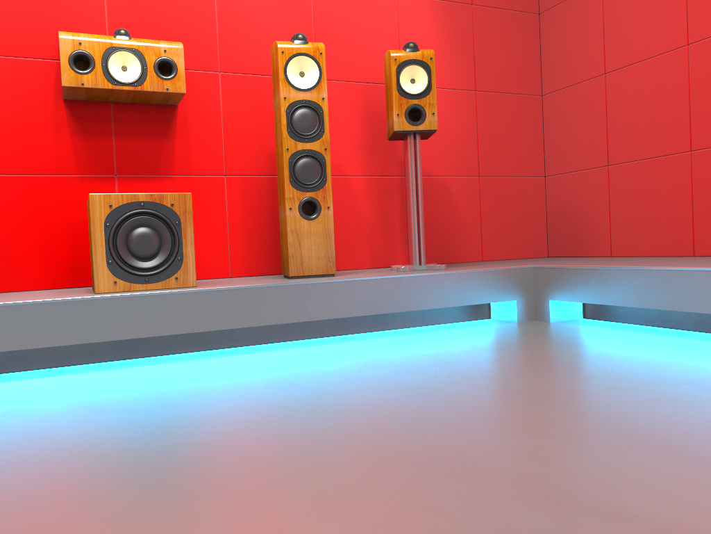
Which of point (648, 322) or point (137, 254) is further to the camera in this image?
point (648, 322)

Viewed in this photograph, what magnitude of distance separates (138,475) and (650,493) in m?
0.82

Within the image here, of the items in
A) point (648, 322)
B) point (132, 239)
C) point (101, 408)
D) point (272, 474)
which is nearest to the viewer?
point (272, 474)

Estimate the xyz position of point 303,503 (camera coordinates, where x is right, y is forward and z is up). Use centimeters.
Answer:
(-8, 92, -35)

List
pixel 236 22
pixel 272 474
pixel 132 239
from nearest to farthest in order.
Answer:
pixel 272 474 → pixel 132 239 → pixel 236 22

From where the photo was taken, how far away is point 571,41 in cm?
357

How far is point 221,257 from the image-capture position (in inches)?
118

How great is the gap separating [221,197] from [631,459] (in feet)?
7.73

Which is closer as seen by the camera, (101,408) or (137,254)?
(101,408)

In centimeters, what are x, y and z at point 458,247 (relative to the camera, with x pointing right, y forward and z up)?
(60, 357, 11)

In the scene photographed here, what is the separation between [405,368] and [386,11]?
2.27 meters

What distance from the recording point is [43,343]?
6.50 feet

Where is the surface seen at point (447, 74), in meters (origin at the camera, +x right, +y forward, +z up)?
(0.53, 3.53, 1.10)

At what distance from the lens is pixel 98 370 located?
207 cm

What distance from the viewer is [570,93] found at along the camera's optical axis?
360 cm

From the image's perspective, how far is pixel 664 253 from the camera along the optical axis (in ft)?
10.1

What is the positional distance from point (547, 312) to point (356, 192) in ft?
3.88

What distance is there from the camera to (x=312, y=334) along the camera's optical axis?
2.58 metres

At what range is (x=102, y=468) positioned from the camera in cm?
111

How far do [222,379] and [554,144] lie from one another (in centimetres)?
272

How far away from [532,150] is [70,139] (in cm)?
259

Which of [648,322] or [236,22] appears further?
[236,22]

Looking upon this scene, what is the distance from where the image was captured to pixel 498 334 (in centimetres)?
246
